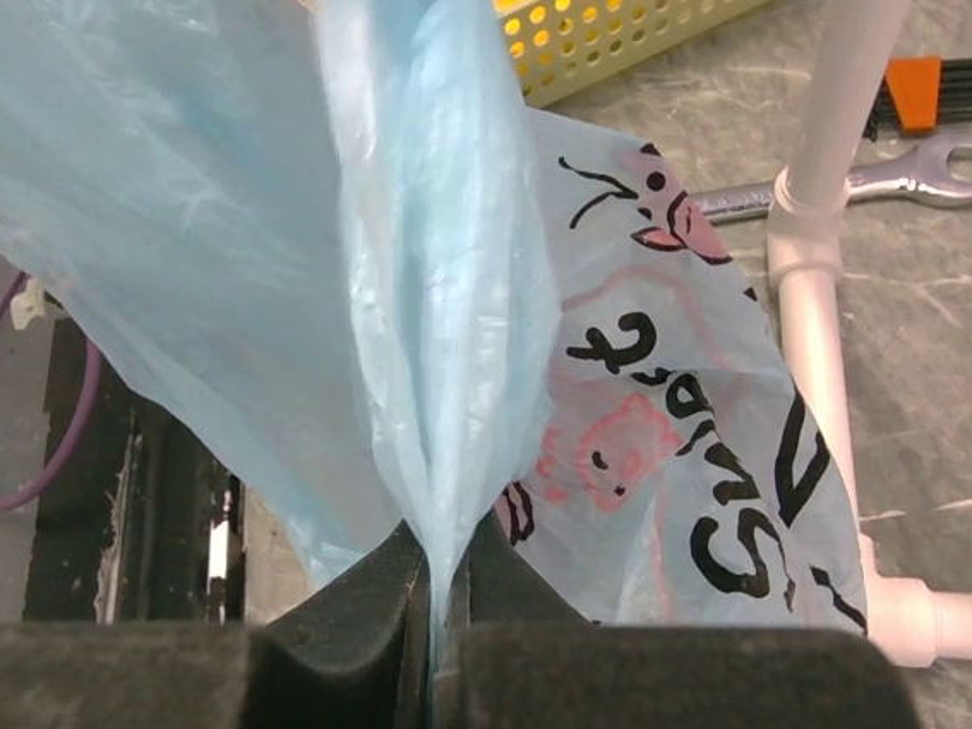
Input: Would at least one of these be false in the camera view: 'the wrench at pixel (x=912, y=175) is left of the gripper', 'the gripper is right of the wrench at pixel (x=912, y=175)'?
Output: Yes.
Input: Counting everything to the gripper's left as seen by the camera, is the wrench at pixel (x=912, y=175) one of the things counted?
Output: No.
